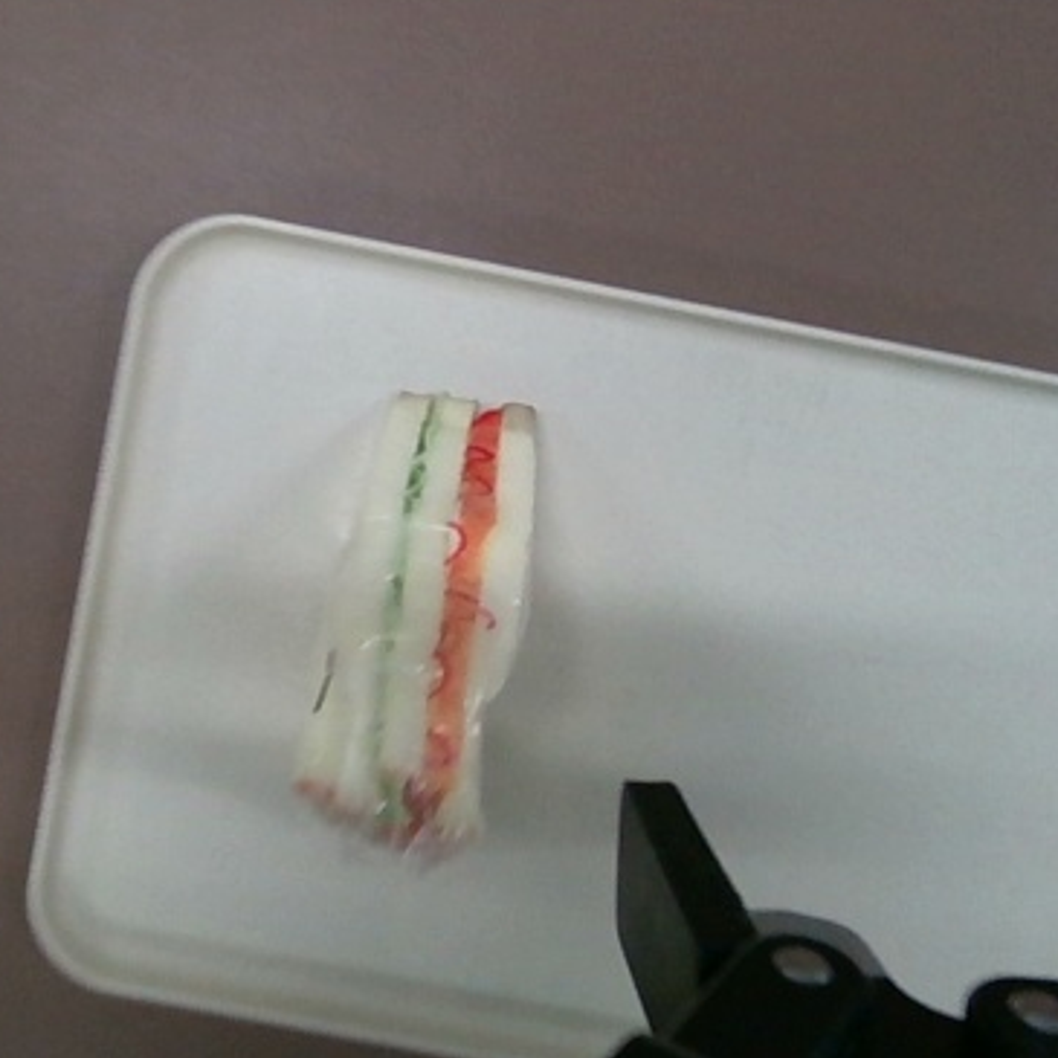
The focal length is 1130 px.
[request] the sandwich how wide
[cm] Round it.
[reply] 6
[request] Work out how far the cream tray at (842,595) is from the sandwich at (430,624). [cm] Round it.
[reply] 16
